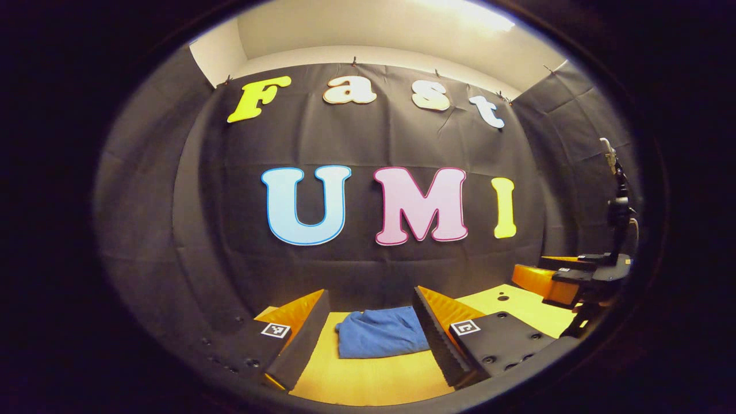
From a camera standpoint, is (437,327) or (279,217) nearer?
(437,327)

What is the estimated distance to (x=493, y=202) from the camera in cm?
63.3

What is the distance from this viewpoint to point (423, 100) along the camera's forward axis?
67.7 centimetres

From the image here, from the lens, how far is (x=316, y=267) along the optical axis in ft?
1.990

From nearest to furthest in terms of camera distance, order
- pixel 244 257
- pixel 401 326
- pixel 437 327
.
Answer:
1. pixel 437 327
2. pixel 401 326
3. pixel 244 257

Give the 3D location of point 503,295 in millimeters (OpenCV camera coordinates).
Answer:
(545, 378, 508)

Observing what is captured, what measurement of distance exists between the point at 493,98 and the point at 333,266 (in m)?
1.335

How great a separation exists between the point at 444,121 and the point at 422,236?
0.572 m

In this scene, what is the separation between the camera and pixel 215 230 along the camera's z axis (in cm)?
58.7

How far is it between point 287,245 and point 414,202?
0.485m

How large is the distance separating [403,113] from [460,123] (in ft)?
0.889

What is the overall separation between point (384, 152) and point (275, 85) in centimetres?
74.6

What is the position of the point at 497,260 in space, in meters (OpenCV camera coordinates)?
(0.548, 0.228, 0.608)

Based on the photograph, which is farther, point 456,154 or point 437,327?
point 456,154

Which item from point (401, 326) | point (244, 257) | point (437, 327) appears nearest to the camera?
point (437, 327)

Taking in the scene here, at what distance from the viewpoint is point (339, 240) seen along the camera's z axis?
0.616m

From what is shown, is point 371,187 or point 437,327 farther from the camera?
point 371,187

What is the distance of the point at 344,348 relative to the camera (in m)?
0.356

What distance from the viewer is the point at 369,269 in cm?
61.2

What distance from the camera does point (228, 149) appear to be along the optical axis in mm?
633

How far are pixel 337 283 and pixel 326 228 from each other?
0.226 metres

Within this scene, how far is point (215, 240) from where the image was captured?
57.9 centimetres

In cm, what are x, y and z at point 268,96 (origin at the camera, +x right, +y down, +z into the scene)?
(-49.6, -66.0, 64.1)
